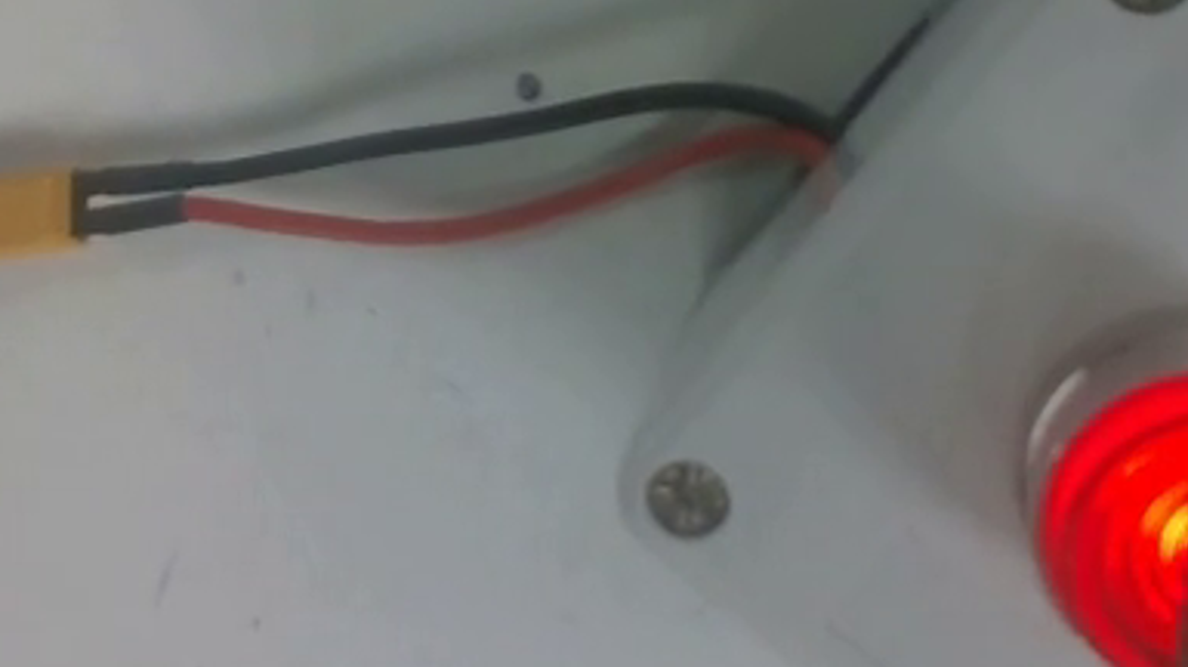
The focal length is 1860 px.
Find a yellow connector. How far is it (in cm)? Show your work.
Pixel: (16, 223)
Opposite edges: (9, 173), (17, 256)
Apparent size = sqrt((17 - 9)^2 + (256 - 173)^2) = 83 px
Real size ≈ 1.1 cm
Distance = focal length * real size / apparent size = 1860 * 1.1 / 83 = 24.7 cm
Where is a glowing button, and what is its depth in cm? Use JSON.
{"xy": [1134, 520], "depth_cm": 14.1}
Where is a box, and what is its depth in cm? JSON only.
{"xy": [884, 322], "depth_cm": 15.7}
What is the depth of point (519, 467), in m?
0.24
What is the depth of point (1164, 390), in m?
0.14
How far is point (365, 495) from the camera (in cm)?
24.3
